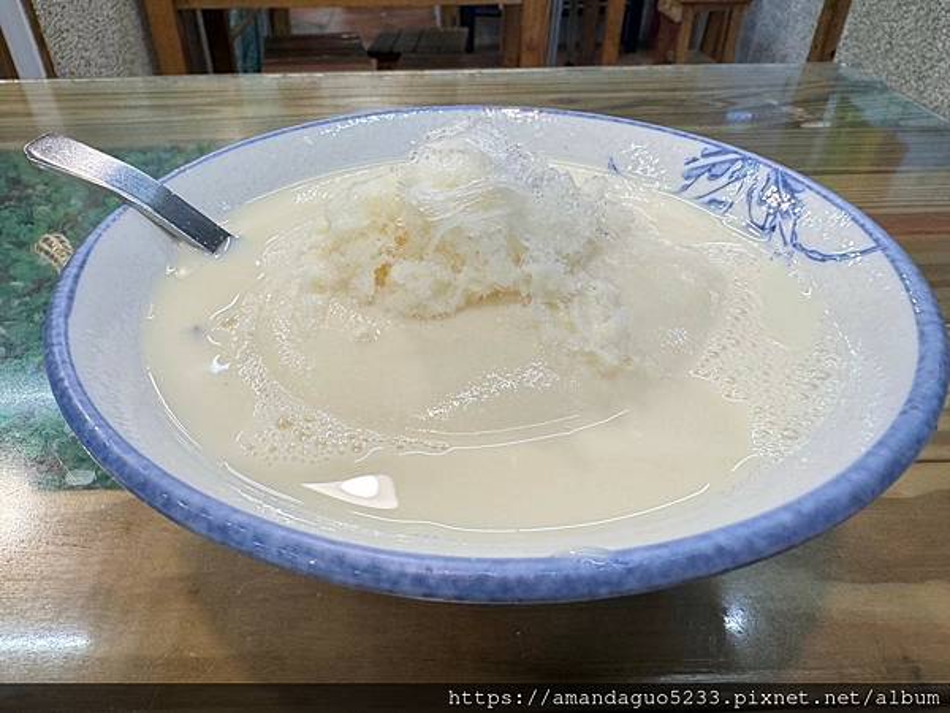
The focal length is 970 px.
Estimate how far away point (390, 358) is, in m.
0.197
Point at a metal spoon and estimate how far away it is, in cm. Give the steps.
Pixel: (129, 189)
Endpoints: (34, 140), (227, 241)
Size in the image = √((227 - 34)² + (241 - 140)²) = 218 px
Real size ≈ 5.1 cm
Distance from the camera = focal length × real size / size in the image = 970 × 5.1 / 218 = 22.7 cm
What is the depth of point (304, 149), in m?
0.272
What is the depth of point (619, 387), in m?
0.195
